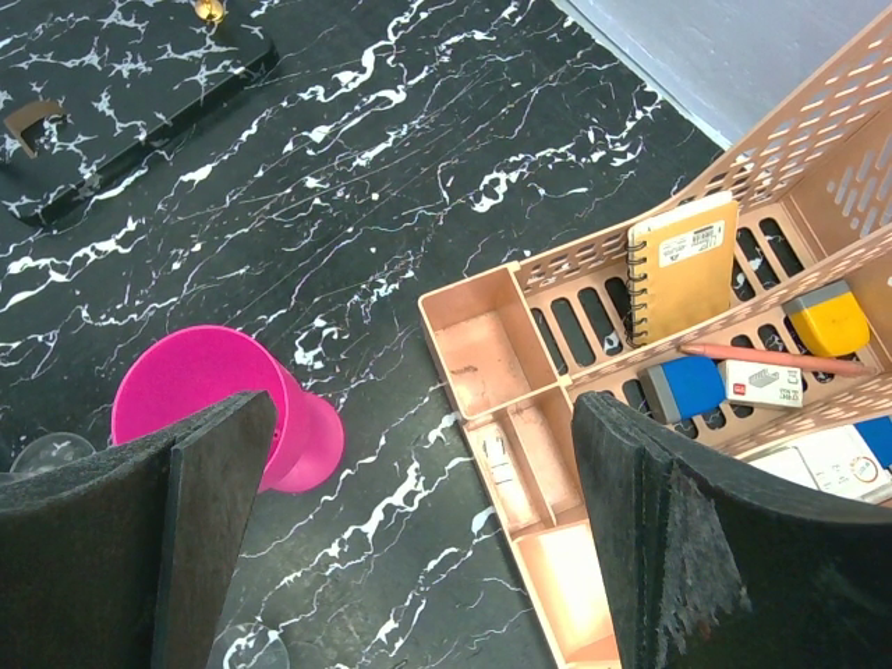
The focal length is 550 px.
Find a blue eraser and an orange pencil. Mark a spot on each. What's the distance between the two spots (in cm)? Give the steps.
Blue eraser: at (686, 386), depth ≈ 39.1 cm
Orange pencil: at (831, 365), depth ≈ 40.6 cm
Difference across the image ≈ 11.7 cm
Depth difference = 40.6 - 39.1 = 1.5 cm
Straight-line distance = sqrt(difference across the image^2 + depth difference^2) = sqrt(11.7^2 + 1.5^2) = 11.8 cm
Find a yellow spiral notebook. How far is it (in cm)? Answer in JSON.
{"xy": [683, 247], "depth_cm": 37.1}
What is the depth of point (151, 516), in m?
0.089
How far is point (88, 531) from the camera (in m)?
0.073
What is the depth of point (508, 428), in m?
0.382
